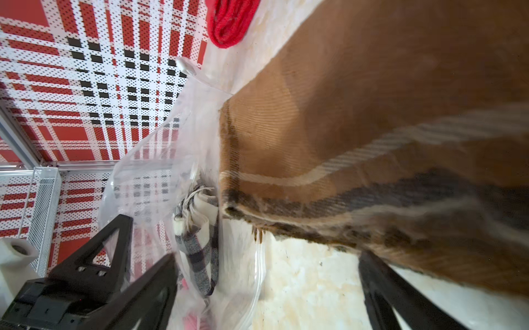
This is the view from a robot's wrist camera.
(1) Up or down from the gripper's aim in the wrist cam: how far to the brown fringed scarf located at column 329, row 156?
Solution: I'd say 1.6 inches up.
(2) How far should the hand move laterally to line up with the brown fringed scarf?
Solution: My estimate is 1.5 inches to the right.
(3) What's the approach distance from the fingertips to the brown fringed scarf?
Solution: 1.6 inches forward.
